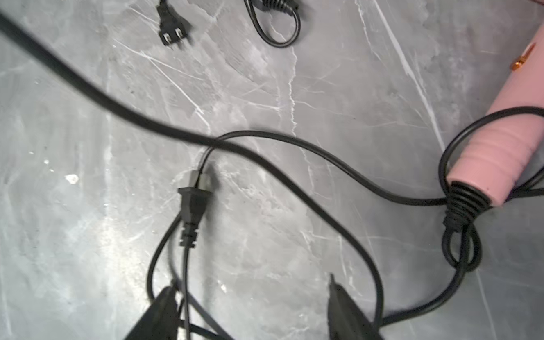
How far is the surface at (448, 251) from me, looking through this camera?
20.7 cm

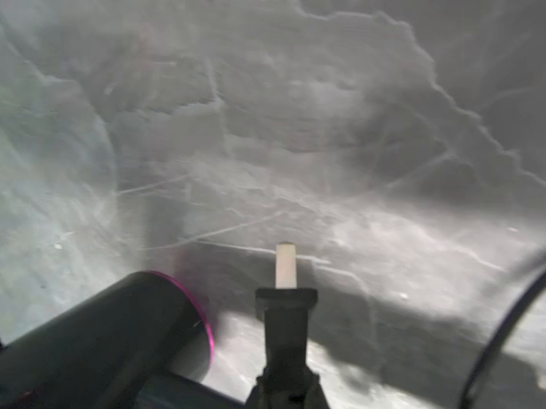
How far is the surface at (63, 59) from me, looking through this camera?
23.0 cm

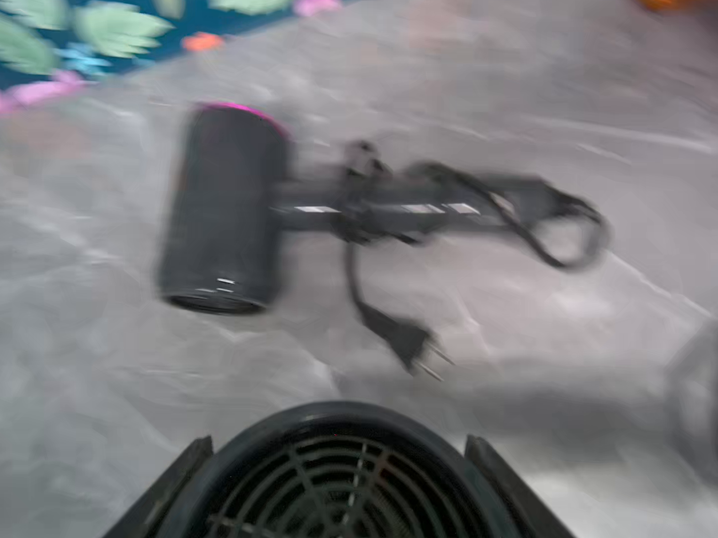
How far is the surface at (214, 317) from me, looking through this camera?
23.7 cm

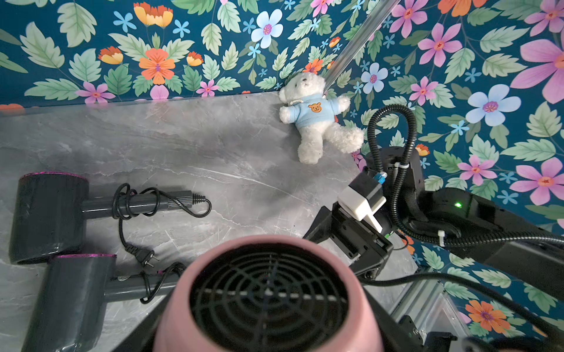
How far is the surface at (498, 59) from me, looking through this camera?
45.2 cm

